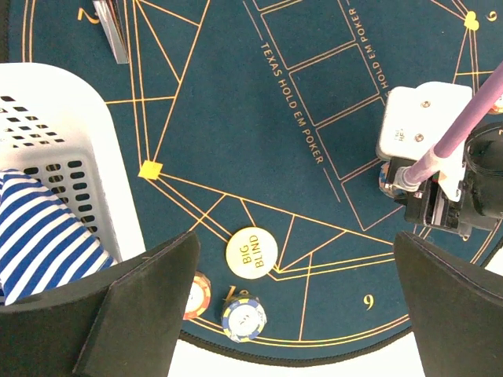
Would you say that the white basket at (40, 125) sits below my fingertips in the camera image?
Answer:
No.
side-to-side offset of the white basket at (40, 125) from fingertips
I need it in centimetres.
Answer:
18.4 centimetres left, approximately.
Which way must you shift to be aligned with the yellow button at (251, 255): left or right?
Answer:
Pretty sure it's left.
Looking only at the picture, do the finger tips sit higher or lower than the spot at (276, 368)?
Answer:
The finger tips are higher in the picture.
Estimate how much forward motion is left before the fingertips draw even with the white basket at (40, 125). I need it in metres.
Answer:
0.106 metres or so.
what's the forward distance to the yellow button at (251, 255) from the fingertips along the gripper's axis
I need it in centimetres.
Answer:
8.3 centimetres from the fingertips.
